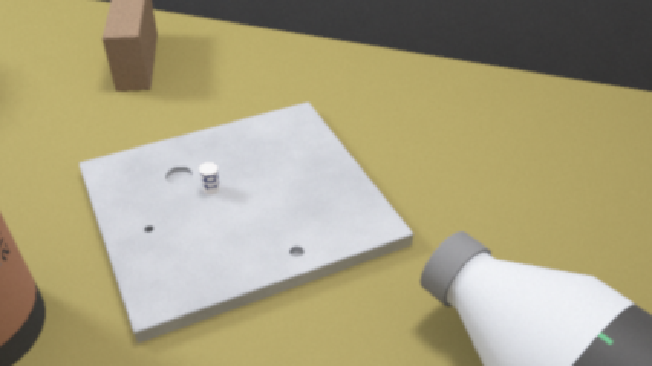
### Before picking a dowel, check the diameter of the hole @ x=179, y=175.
1.5 centimetres

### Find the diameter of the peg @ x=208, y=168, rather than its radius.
0.9 centimetres

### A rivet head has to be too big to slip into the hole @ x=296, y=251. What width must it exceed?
0.7 centimetres

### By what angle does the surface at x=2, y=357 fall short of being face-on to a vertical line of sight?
90 deg

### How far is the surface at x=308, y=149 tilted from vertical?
90 deg

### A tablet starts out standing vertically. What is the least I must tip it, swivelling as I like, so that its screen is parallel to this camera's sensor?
41 deg

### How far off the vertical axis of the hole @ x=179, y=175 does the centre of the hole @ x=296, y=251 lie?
8.5 centimetres

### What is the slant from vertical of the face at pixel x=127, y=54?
0 deg

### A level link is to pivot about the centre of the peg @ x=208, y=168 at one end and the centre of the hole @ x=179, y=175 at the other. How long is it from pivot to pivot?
2.2 centimetres

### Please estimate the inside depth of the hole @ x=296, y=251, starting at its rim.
0.4 centimetres

